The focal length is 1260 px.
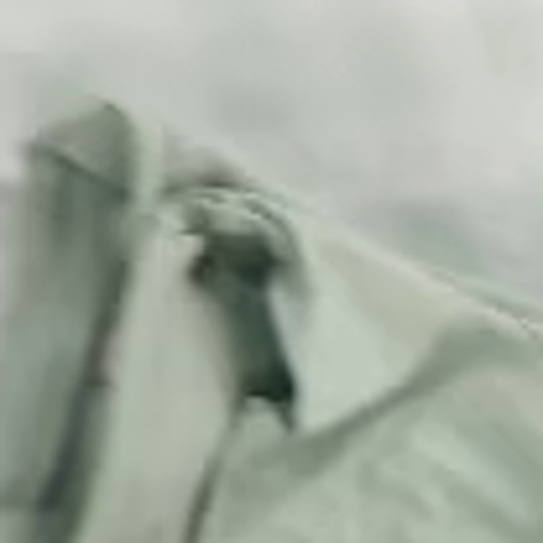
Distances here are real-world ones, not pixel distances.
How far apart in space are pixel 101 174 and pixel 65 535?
13.2 centimetres

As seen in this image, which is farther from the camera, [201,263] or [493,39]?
[493,39]

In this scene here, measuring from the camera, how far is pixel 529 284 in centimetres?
58.6

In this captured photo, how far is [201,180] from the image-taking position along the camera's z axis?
49.3cm

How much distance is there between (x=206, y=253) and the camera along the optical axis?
0.486 metres

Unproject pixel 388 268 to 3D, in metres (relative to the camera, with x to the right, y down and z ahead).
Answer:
(0.049, -0.001, 0.523)

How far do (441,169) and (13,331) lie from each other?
0.218 meters

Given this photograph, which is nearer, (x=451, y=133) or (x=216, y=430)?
(x=216, y=430)

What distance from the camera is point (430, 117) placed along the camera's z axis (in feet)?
1.861

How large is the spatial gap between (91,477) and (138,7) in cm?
17.9

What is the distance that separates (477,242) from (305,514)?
0.524 ft

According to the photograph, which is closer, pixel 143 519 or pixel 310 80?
pixel 143 519

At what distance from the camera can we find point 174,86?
494 mm

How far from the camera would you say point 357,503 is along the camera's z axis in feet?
1.642

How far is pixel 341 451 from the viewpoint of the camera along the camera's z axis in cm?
49.7

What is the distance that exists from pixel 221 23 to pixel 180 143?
0.055m

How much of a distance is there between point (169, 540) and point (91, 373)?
0.067m

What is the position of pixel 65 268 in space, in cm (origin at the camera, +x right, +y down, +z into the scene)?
(-7.4, -0.1, 45.5)

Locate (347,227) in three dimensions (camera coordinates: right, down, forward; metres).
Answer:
(0.032, -0.018, 0.529)

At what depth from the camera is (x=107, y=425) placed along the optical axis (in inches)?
17.74

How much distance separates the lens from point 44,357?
445 millimetres
